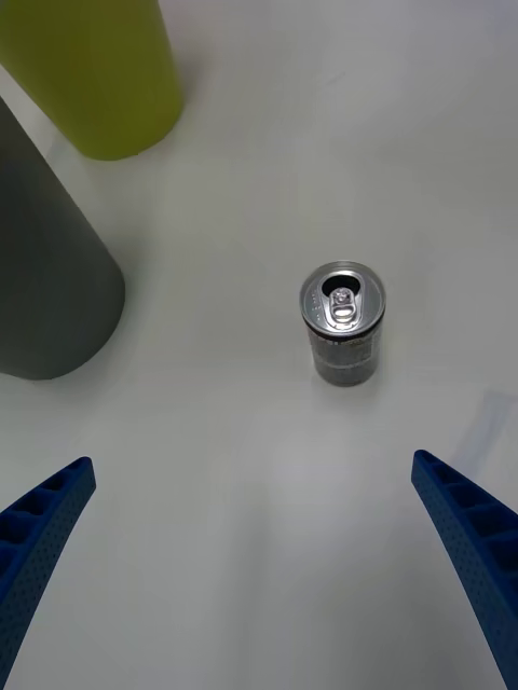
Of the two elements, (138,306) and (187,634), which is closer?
(187,634)

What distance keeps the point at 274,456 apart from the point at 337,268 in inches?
6.10

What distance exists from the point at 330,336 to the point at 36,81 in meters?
0.396

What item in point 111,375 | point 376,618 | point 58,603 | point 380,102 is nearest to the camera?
point 376,618

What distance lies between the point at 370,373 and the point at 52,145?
1.635 ft

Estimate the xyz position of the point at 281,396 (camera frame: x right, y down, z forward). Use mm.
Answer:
(19, 40, 351)

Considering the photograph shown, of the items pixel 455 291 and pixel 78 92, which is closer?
pixel 455 291

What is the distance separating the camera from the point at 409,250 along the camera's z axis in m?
0.376

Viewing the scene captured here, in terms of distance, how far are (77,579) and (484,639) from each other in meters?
0.293

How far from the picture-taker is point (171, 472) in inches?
13.64

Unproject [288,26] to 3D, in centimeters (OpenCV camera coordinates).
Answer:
(3.9, -40.5, 52.9)

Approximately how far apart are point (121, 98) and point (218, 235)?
0.593ft

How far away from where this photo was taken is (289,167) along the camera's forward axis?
1.449 feet

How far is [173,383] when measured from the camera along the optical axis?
37.6cm

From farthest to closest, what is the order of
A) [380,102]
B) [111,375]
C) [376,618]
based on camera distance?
1. [380,102]
2. [111,375]
3. [376,618]

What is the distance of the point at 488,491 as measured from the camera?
11.60 inches

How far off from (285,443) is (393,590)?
0.124 metres

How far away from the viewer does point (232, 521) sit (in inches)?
12.69

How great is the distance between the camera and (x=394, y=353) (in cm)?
34.4

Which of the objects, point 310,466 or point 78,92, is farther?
point 78,92

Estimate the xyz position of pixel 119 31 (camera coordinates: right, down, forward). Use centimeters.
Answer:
(-12.9, -29.5, 39.2)

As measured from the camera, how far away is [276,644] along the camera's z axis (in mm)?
287

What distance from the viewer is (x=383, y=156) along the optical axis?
0.421 metres
